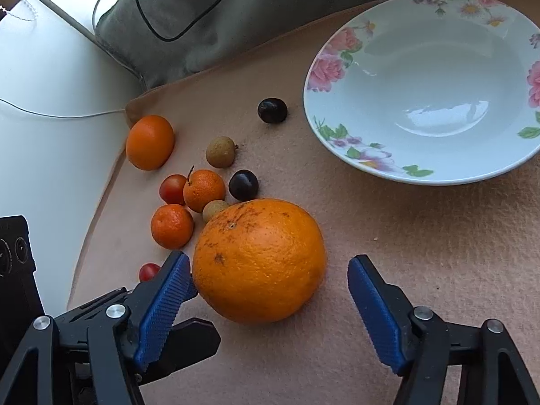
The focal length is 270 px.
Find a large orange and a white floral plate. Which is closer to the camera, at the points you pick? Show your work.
Large orange: at (260, 253), depth ≈ 11.5 cm
White floral plate: at (433, 87), depth ≈ 15.1 cm
Depths: 11.5 < 15.1
Closer: large orange
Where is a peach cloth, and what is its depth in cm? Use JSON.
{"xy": [292, 402], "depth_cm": 11.2}
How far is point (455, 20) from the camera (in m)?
0.14
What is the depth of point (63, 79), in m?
0.36
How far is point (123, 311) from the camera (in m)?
0.07
